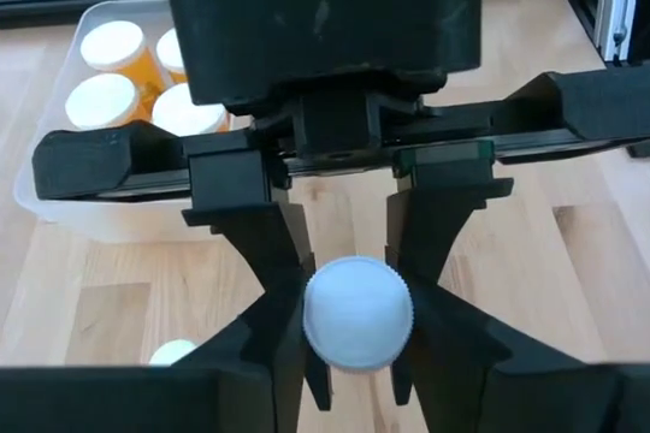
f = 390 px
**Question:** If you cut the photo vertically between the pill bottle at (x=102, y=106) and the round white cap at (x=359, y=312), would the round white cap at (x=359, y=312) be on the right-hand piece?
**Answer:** yes

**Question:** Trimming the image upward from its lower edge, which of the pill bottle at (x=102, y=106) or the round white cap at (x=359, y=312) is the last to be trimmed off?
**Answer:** the pill bottle

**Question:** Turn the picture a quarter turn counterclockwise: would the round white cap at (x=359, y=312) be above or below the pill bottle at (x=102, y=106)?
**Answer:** above

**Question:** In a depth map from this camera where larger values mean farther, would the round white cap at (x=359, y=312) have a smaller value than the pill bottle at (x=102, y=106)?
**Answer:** yes

